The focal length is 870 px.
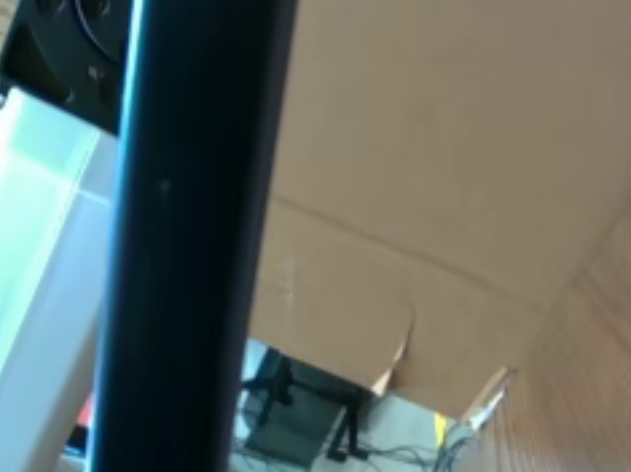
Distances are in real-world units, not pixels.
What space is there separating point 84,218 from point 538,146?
648 millimetres

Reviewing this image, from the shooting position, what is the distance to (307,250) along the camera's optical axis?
85.5cm

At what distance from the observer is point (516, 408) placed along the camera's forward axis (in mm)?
847

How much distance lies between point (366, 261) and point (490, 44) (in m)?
0.222

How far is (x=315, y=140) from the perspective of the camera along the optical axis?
81.5 cm

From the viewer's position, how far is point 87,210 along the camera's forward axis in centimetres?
22.5

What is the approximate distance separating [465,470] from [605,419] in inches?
9.07

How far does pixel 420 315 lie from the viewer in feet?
2.885

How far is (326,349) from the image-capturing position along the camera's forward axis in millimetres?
898

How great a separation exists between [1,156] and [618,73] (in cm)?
67.3

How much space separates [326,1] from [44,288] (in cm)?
58.7

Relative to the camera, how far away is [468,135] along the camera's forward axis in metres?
0.815

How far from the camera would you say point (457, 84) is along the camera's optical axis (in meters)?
0.800

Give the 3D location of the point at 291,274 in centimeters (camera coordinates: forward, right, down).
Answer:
(86.5, -2.7, 3.9)

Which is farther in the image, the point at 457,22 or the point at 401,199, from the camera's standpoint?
the point at 401,199

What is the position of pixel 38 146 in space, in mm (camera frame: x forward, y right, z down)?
(219, -71, -23)

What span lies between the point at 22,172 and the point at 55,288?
1.29 inches

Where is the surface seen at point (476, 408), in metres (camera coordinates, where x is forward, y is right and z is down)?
(0.909, 0.161, 0.178)

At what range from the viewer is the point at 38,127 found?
218 millimetres
